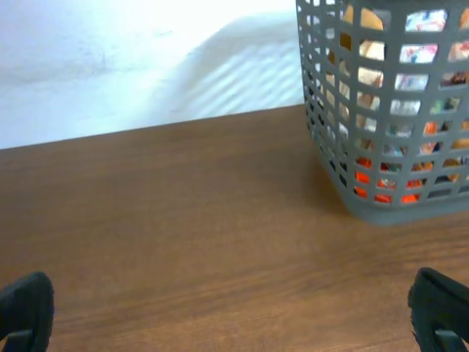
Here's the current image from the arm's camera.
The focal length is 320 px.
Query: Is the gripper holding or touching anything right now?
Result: No, the gripper's fingers are apart with nothing between them.
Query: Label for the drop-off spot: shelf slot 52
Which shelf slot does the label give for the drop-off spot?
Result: Slot 52
Query: how far away is the container at (x=426, y=116) from the camera in this shot
Tell me briefly.
Result: 0.266 m or so.
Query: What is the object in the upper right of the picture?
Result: A grey plastic basket with holes
Query: left or right for the container at (x=426, y=116)
Tell me briefly.
Result: Should be right.
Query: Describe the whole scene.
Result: A brown wooden surface fills most of the view, with a pale area behind it. A grey basket with holes in its sides stands at the upper right, and colourful items show through the holes. Two dark gripper fingers are visible at the lower left and lower right edges.
